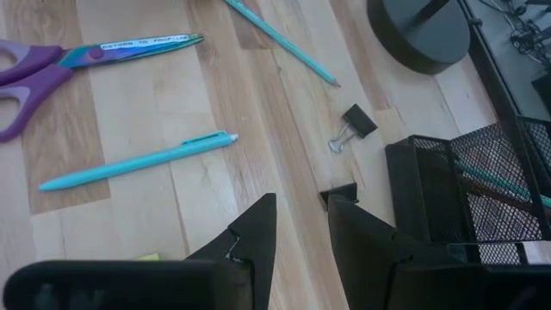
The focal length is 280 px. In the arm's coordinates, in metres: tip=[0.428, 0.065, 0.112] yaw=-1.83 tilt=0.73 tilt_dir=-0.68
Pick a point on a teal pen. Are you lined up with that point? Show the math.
Teal pen: pixel (219, 139)
Where the gripper would land if it went straight down: (234, 222)
Offset right in the image ≈ -0.018 m
Offset up in the image ≈ 0.067 m
Image right, in the arm's axes = (cos(yaw), sin(yaw)) = (cos(-1.83), sin(-1.83)) = (-0.256, -0.967)
Image up, in the arm's axes = (-sin(yaw), cos(yaw)) = (0.967, -0.256)
Move = offset right × image right + offset up × image up = -0.018 × (-0.256, -0.967) + 0.067 × (0.967, -0.256) = (0.069, 0.000) m
Goal = tip + move = (0.428, 0.065) + (0.069, 0.000) = (0.497, 0.065) m
Length of the move = √(0.069² + 0.000²) = 0.069 m
Lined up (within 0.02 m)? 0.069 ≥ 0.02, so no
